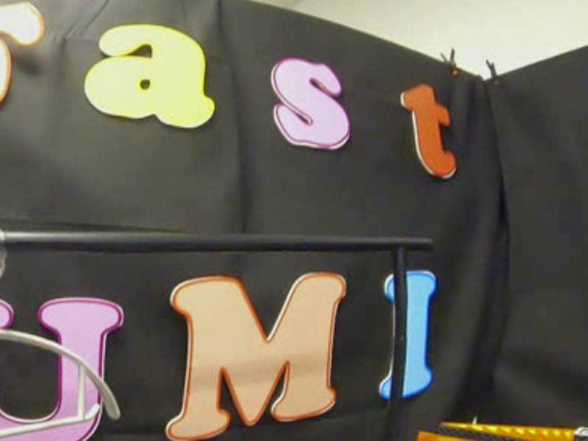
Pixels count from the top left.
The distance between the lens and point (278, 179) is 848 mm.
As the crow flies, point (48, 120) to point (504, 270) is 972 mm.
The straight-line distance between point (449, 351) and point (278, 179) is 508 mm.
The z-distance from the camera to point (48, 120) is 655 mm.
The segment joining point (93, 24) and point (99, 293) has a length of 555 mm.
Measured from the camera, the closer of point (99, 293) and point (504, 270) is point (99, 293).
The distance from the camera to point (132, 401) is 609 mm.
